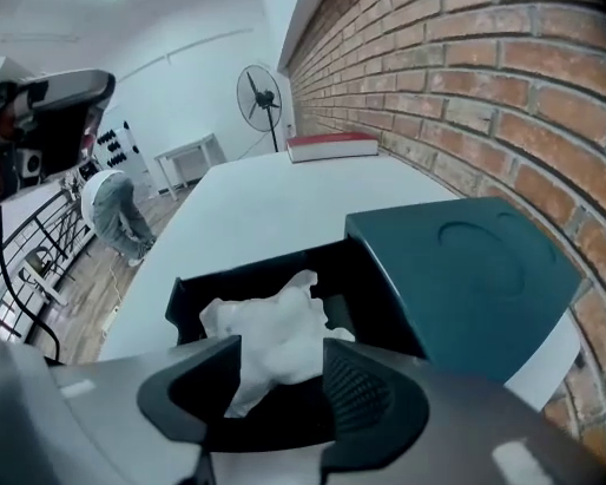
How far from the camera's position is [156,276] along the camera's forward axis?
202mm

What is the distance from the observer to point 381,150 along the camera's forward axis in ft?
1.82

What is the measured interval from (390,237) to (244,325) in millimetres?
126

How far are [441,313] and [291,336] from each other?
0.09 meters

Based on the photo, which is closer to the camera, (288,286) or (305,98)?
(288,286)

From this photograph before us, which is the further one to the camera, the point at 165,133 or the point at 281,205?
the point at 165,133

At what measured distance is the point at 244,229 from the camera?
0.881 feet

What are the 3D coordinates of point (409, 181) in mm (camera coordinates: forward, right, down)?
(365, 238, -137)

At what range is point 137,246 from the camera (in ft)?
4.02

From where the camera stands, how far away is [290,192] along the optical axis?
352mm

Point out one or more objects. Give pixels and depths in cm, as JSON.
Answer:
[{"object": "open box", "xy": [185, 296], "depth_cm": 13.4}]

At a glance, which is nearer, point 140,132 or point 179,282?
point 179,282

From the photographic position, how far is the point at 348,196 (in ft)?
1.06

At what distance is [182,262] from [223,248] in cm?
6.5

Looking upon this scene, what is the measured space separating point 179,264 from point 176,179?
124.47 inches

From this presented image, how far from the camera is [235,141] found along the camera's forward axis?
95.36 inches

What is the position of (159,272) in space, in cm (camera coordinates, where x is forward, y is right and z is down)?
(20.9, -20.6, 4.1)

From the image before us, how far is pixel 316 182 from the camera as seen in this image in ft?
1.25
